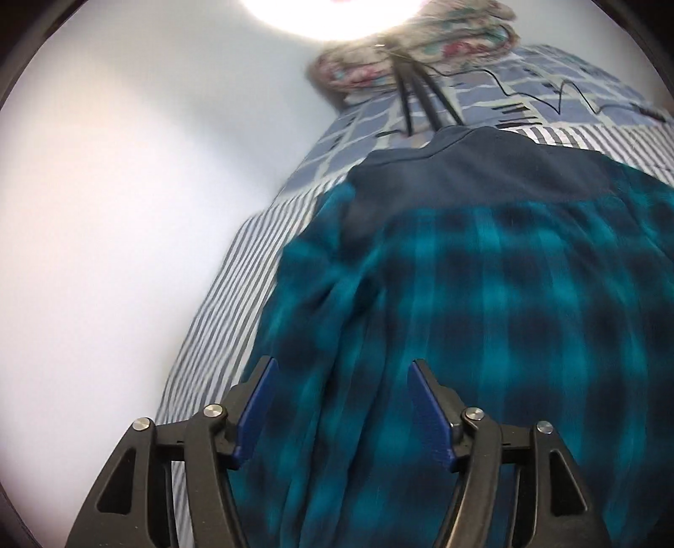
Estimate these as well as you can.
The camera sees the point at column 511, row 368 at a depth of 0.128 m.
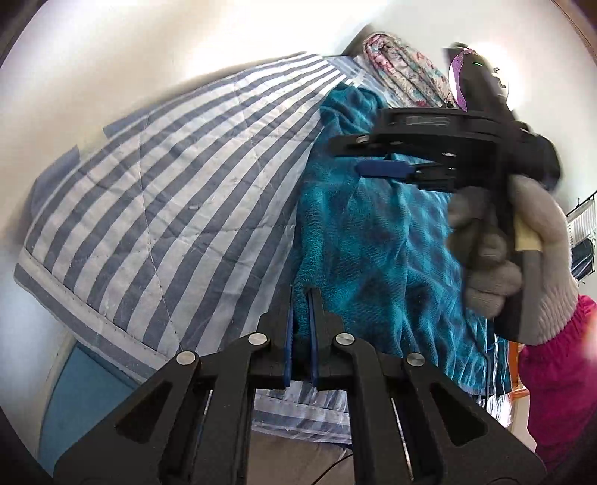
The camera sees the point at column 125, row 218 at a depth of 0.114 m.
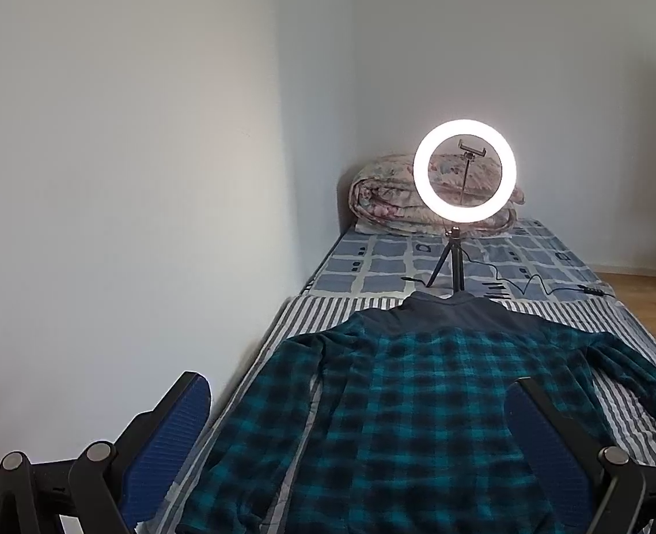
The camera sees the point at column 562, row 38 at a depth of 1.328 m.
